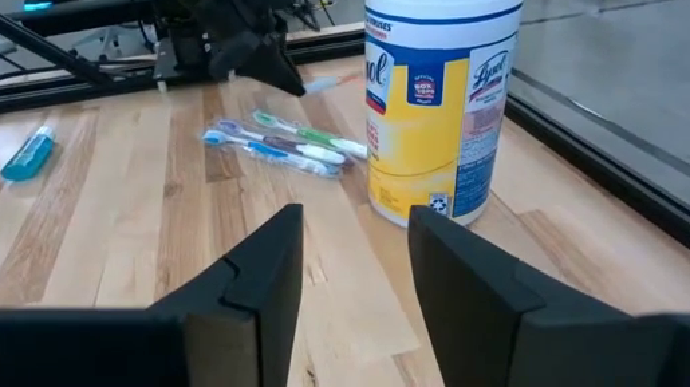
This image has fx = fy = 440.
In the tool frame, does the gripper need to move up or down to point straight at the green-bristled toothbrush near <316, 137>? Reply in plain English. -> In the gripper's frame, pointing straight at the green-bristled toothbrush near <316, 137> requires the gripper to move down.
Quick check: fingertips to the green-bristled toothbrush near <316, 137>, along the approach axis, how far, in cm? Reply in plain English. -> Only counting the approach direction, the green-bristled toothbrush near <316, 137> is forward of the fingertip plane by 37.8 cm.
